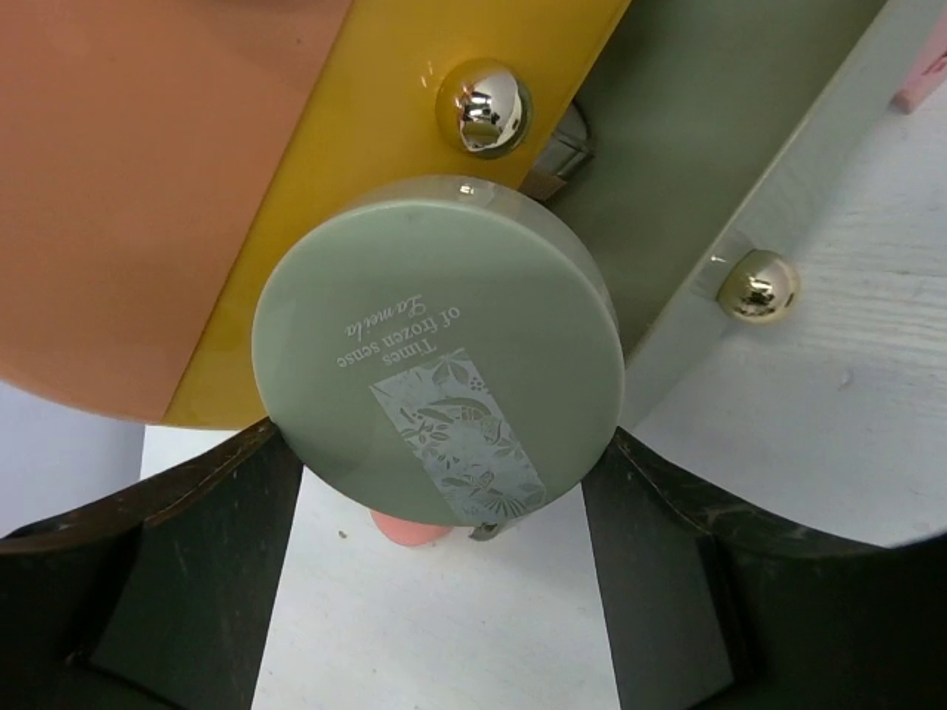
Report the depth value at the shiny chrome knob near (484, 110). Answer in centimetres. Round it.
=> 14 centimeters
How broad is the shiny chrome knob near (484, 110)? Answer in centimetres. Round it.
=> 2 centimeters
